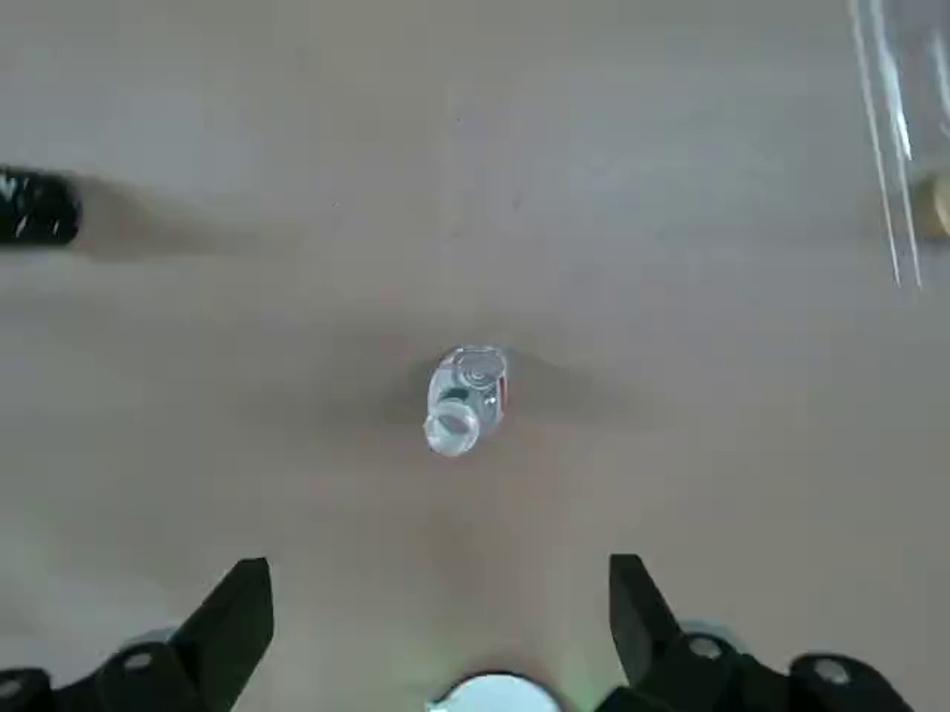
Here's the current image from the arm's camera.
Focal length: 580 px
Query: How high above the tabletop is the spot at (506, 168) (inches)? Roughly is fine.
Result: Its height is 0 in.
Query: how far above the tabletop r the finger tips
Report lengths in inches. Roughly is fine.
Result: The tips are 18 in up.
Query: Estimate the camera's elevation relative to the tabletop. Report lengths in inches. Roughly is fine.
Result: It's 24 in up.
